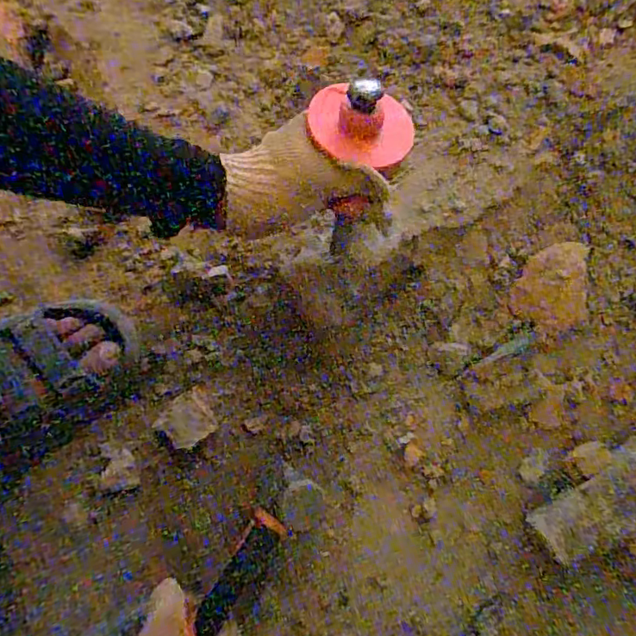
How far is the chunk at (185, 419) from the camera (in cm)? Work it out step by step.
Opposite edges: (156, 432), (206, 394)
Real span ≈ 5.8 cm
Apparent span = √((206 − 156)² + (432 − 394)²) = 63 px
Focal length ≈ 520 px
Depth = focal length × real span / apparent span = 520 × 5.8 / 63 = 47.9 cm
